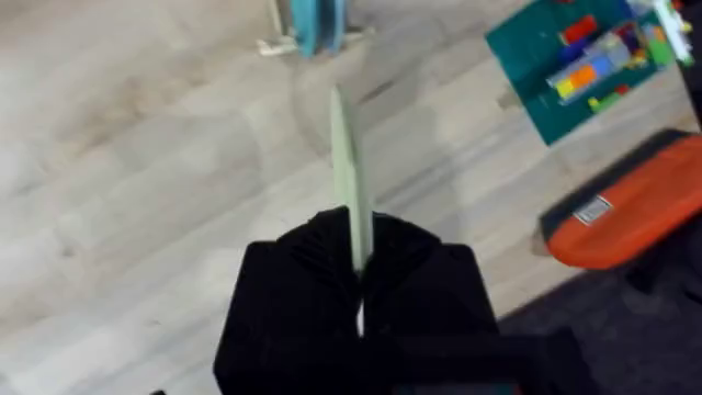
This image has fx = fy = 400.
Operator: Please report the distance between the lens and the orange case at <630, 214>. Give it in mm. A rough figure will do. Leave out the unit.
Robot: 445
Operator: Is the distance from the camera to the surface at <546, 165> smaller than the distance from the camera to the small wooden dish rack at <274, 44>?
Robot: No
Operator: The table at <165, 165> — depth in mm? A rough figure will do. Leave out the unit.
Robot: 458
Operator: For this image, determine the depth of the teal baseplate at <529, 53>. Give it in mm. A rough figure will do. Leave out the unit.
Robot: 467
Operator: Guess how far the surface at <595, 245> is from the lens. Give it in mm. A rough figure will do. Leave out the unit.
Robot: 449
Operator: What distance separates the surface at <156, 240> from the camera in mm? A rough figure will do. Leave out the unit.
Robot: 474
